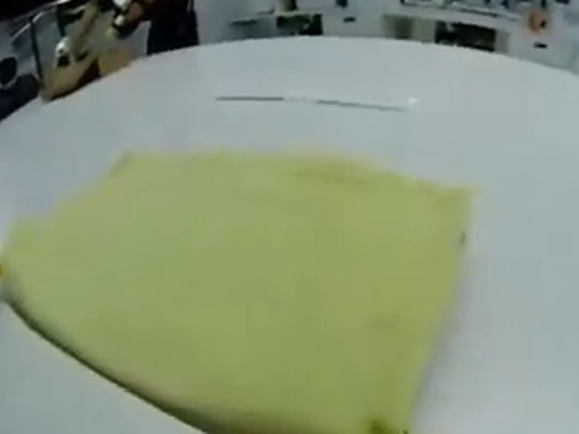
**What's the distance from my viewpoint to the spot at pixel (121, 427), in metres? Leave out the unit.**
0.148

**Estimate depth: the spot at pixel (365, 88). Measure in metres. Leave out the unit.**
0.515

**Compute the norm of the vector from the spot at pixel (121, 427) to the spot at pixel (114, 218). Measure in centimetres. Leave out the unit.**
18.7

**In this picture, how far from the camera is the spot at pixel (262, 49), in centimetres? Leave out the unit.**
91.7

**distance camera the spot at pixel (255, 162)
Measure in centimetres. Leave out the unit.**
32.8

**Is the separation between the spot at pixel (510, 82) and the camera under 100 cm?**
yes

